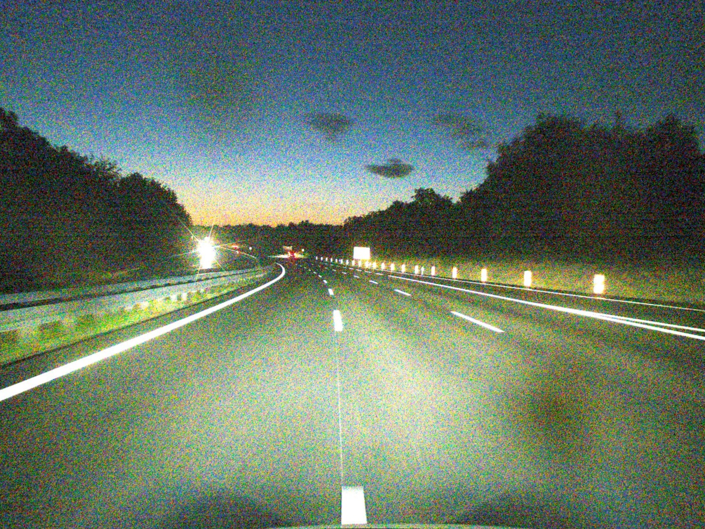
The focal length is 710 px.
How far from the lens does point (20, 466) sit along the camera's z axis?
5.39 meters

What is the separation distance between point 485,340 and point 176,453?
9478mm

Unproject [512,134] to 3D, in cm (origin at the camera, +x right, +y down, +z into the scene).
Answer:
(1410, -1094, 6234)

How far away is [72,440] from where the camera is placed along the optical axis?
618 cm

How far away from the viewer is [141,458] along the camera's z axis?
5674 millimetres

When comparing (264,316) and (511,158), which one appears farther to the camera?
(511,158)

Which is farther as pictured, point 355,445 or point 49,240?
point 49,240

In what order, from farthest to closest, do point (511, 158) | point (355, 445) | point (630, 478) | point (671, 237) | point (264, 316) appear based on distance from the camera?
point (511, 158) → point (671, 237) → point (264, 316) → point (355, 445) → point (630, 478)

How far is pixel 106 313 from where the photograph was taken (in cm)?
1752

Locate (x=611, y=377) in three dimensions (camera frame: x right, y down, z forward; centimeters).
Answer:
(358, 149, 975)

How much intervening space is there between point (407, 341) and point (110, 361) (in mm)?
5709

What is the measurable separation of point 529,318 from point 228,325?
27.0 ft

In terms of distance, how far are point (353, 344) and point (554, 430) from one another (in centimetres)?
731

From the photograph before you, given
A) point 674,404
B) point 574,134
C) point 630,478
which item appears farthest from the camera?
point 574,134

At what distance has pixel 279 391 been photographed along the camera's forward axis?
28.1 feet

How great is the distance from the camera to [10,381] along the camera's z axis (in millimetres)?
9134

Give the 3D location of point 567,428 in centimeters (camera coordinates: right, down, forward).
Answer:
(205, 149, 676)

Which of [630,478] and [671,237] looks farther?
[671,237]

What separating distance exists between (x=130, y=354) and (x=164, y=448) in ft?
20.5

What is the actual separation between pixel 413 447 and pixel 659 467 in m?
1.94

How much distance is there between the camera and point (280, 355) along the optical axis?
11771 millimetres

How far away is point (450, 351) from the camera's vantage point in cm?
1264

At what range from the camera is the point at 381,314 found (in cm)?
2131
